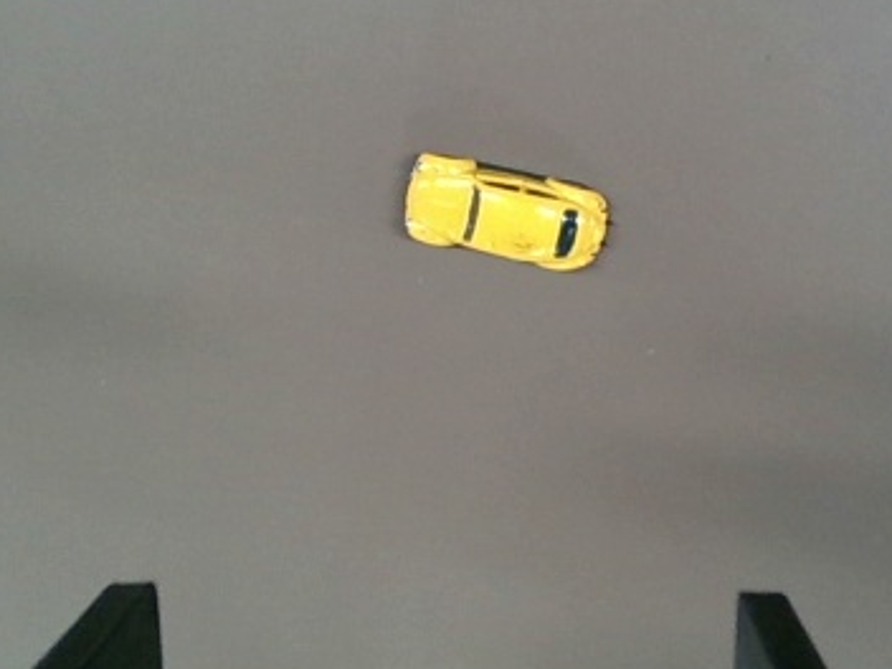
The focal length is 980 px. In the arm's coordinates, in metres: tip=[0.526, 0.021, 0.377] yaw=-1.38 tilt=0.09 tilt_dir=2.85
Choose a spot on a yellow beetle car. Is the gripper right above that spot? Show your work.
Yellow beetle car: pixel (551, 224)
Spot straight below the gripper: (522, 238)
Offset right in the image ≈ 0.014 m
Offset up in the image ≈ 0.006 m
Image right, in the arm's axes = (cos(yaw), sin(yaw)) = (cos(-1.38), sin(-1.38)) = (0.190, -0.982)
Image up, in the arm's axes = (-sin(yaw), cos(yaw)) = (0.982, 0.190)
Move = offset right × image right + offset up × image up = 0.014 × (0.190, -0.982) + 0.006 × (0.982, 0.190) = (0.009, -0.013) m
New position = tip + move = (0.526, 0.021) + (0.009, -0.013) = (0.535, 0.008) m
Length of the move = √(0.009² + (-0.013)²) = 0.016 m
Lined up (within 0.02 m)? 0.016 < 0.02, so yes
